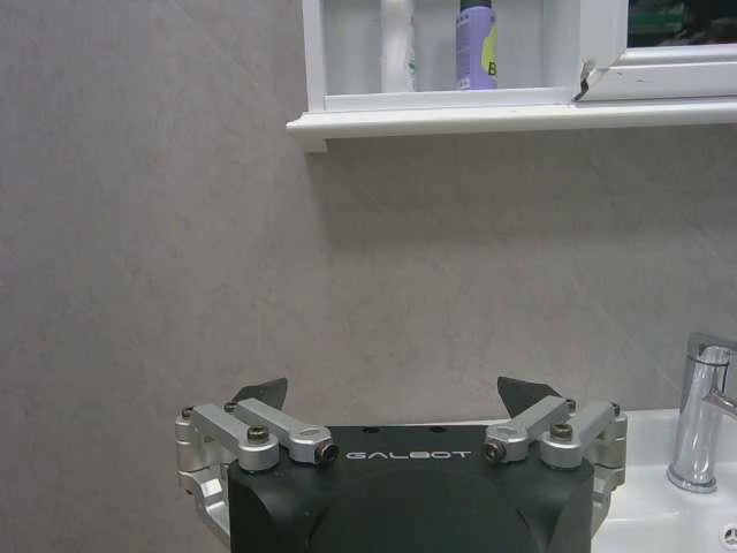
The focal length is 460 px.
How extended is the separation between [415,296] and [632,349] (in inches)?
11.97

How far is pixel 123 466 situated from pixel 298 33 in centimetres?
60.9

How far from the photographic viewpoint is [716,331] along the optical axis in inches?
23.76

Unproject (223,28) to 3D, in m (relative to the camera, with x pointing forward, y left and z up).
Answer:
(0.536, 0.179, 0.305)

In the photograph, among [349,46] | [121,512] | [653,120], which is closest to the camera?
[653,120]

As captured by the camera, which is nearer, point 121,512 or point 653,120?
point 653,120

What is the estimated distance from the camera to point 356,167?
563mm

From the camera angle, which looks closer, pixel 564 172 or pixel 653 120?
pixel 653 120

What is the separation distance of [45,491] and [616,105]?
2.796ft

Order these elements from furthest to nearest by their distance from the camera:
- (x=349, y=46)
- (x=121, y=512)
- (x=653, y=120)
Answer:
(x=121, y=512) > (x=349, y=46) > (x=653, y=120)

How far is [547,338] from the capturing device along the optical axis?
0.60 m

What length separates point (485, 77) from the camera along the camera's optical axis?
0.48 metres

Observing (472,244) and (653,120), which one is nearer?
(653,120)

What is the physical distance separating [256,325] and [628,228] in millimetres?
499

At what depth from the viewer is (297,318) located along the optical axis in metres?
0.59

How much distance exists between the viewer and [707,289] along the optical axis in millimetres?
595

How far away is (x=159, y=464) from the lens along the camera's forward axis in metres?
0.61

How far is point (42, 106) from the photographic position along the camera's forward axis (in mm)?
542

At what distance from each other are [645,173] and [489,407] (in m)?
0.36

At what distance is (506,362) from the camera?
0.60 meters

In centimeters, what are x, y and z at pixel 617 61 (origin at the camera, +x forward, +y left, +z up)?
(44.8, -24.5, 22.1)

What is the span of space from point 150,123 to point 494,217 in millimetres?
444

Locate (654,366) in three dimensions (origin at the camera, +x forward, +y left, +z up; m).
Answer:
(0.608, -0.382, -0.115)
